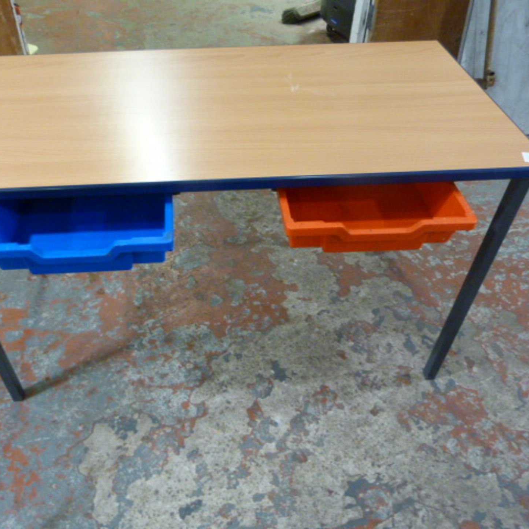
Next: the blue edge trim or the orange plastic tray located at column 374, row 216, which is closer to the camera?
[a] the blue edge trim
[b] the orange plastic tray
[a] the blue edge trim
